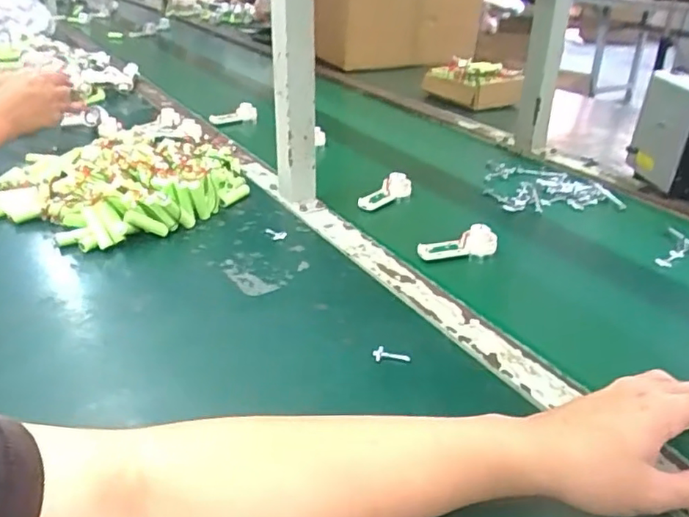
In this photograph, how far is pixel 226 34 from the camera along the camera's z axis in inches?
79.88

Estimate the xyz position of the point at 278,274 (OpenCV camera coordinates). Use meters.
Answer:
(-0.069, 0.017, 0.618)

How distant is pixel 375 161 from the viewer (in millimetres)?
1011

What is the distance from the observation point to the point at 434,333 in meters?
0.530

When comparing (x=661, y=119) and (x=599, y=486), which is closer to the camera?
(x=599, y=486)

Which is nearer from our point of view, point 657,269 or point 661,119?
point 657,269

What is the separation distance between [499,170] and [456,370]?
1.683 feet

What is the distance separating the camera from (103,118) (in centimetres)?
102.7

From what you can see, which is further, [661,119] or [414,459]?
[661,119]

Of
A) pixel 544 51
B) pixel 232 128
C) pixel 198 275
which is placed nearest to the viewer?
pixel 198 275

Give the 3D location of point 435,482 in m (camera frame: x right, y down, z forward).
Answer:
(0.054, 0.133, 0.351)

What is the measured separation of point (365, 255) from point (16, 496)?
469mm

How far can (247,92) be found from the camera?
5.333ft

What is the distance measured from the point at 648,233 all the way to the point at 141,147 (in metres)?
0.674

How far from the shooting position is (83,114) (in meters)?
1.037

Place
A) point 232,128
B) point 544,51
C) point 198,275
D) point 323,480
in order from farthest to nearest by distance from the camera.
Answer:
point 232,128 > point 544,51 > point 198,275 > point 323,480

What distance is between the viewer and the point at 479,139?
1119 millimetres

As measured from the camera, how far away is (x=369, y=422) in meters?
0.366

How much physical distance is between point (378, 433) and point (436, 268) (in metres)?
0.339

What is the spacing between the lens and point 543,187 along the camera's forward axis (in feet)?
2.824

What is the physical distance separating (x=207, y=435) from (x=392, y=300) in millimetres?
280

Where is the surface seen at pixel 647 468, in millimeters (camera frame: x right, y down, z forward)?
(183, 127, 357)

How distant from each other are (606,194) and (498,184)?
0.495 ft
